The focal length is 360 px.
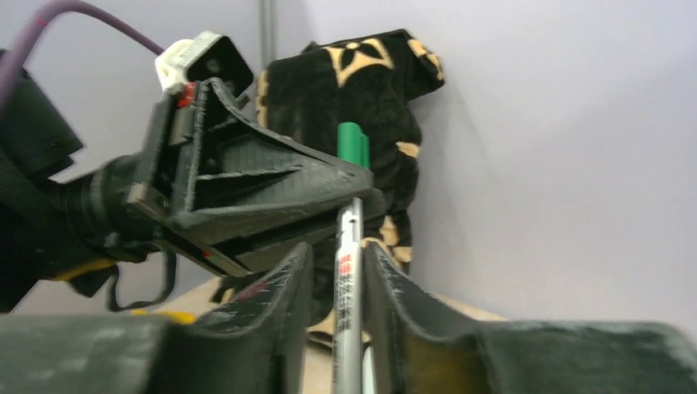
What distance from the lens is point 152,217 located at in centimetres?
15.5

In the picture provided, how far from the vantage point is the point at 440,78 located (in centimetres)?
63.4

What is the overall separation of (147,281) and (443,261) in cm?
63.8

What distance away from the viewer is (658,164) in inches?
21.91

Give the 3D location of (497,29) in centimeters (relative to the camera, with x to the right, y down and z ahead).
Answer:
(26.5, -30.3, 62.9)

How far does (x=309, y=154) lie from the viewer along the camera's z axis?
0.549 ft

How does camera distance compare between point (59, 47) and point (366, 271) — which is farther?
point (59, 47)

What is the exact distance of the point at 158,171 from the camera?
167 mm

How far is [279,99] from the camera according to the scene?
2.256 feet

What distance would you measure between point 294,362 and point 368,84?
59.5 centimetres

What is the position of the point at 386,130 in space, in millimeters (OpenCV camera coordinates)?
(69, -126, 654)

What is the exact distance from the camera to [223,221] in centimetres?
15.4

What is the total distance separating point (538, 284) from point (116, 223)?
738mm

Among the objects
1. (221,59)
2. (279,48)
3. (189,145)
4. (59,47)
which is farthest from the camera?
(279,48)

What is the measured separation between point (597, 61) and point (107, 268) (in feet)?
2.304

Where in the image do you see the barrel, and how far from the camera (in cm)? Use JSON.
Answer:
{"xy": [348, 271], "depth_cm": 13.6}

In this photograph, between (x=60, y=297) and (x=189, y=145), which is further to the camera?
(x=60, y=297)

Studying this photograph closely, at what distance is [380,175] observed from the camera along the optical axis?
2.147 feet
